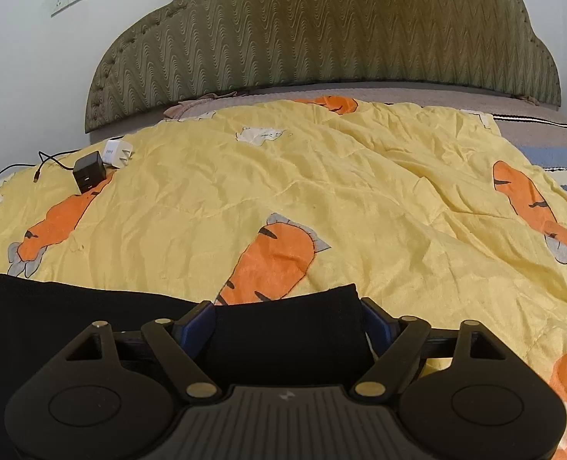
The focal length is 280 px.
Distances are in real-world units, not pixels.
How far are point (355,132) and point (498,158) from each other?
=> 213 mm
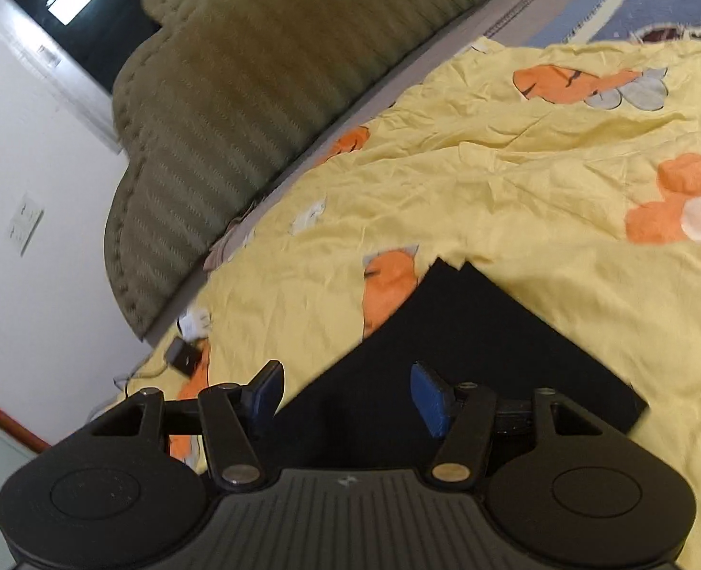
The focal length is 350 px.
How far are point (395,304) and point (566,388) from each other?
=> 130 mm
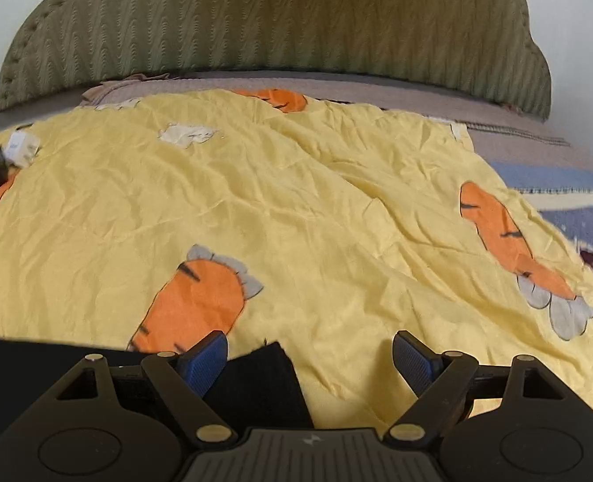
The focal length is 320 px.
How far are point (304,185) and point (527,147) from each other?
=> 739 mm
